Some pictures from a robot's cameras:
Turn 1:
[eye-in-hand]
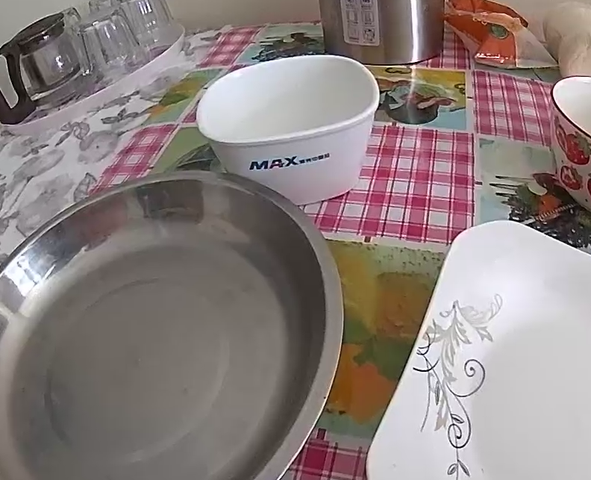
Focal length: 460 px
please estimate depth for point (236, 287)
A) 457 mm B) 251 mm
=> B)
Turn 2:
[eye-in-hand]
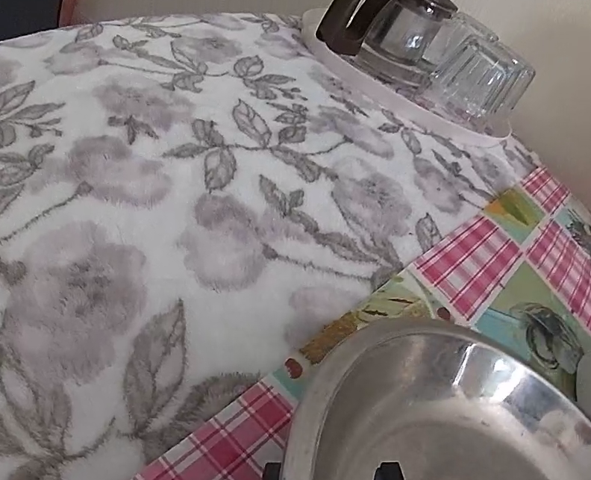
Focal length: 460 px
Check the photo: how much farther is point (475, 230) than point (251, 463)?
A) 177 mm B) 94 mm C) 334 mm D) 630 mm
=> A)
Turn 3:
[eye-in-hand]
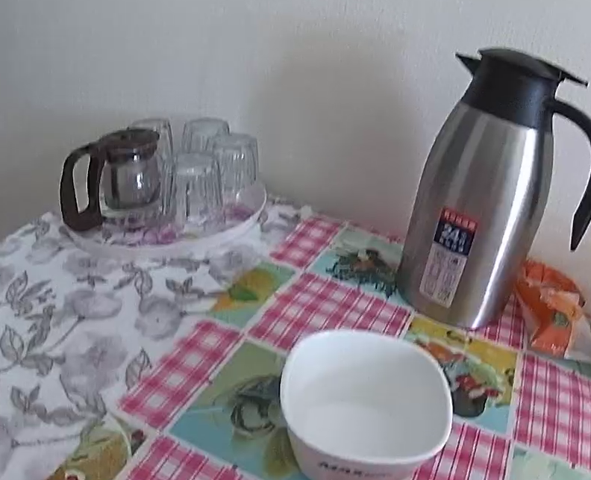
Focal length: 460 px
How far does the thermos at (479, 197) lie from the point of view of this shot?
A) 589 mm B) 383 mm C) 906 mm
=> B)
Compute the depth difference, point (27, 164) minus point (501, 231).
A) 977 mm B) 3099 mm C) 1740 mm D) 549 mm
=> D)
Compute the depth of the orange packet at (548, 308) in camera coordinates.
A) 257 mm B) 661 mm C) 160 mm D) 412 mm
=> D)
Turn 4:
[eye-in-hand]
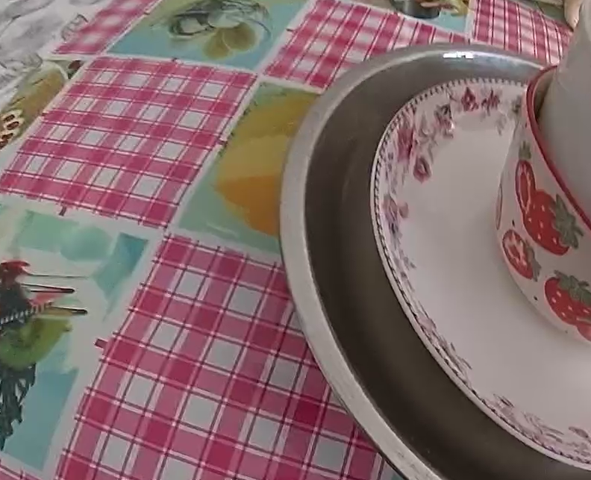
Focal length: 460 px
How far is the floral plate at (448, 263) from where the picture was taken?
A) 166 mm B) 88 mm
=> A)
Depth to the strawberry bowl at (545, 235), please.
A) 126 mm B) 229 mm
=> A)
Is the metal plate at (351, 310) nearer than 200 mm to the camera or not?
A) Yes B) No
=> A)
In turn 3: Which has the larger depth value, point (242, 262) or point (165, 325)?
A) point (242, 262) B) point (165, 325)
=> A)
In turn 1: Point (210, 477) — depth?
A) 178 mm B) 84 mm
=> A)
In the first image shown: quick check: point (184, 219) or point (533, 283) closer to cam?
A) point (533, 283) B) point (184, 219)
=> A)
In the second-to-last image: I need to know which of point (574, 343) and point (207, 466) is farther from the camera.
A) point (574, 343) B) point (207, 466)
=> A)
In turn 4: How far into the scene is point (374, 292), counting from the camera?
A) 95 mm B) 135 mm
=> B)
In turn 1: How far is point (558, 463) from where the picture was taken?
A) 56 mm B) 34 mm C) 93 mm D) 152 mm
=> D)
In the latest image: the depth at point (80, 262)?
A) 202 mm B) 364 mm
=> A)
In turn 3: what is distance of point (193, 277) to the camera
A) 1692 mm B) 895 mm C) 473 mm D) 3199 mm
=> C)
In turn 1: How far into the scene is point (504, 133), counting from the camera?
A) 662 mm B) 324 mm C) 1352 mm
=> B)
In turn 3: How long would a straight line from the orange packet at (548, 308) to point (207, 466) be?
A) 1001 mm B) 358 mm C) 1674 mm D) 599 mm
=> B)
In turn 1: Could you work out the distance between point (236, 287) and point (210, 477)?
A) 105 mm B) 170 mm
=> A)
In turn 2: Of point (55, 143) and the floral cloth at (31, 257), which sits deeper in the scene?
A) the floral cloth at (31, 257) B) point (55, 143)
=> B)
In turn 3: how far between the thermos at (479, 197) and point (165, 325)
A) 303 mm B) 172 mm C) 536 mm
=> A)
